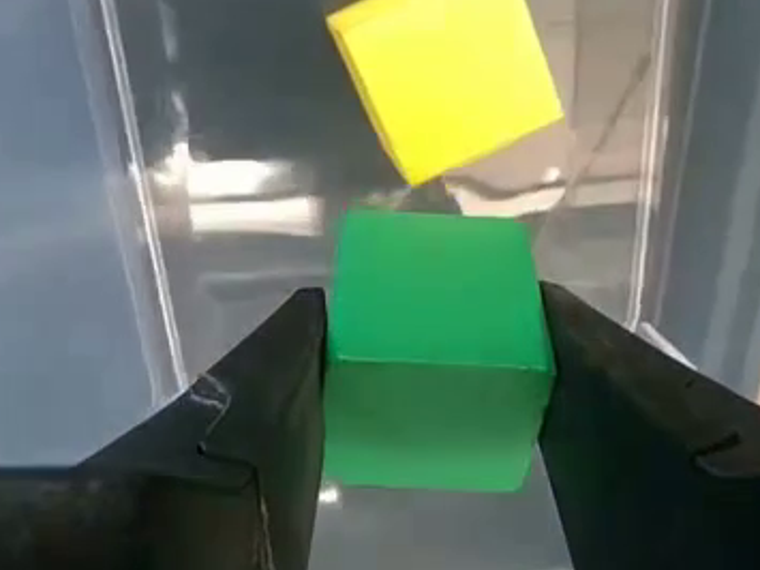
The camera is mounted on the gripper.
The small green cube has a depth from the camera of 3.7 inches.
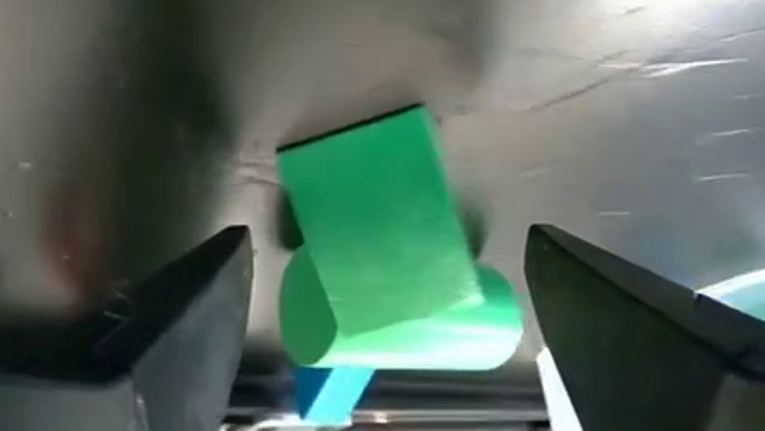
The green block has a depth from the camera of 4.2 inches.
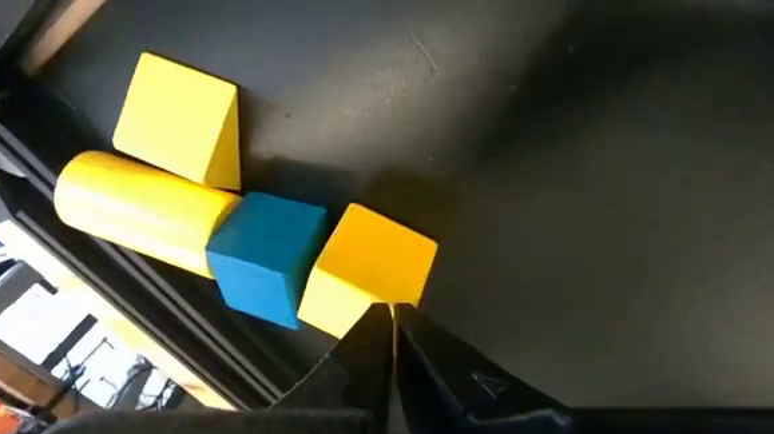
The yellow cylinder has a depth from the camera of 5.2 inches.
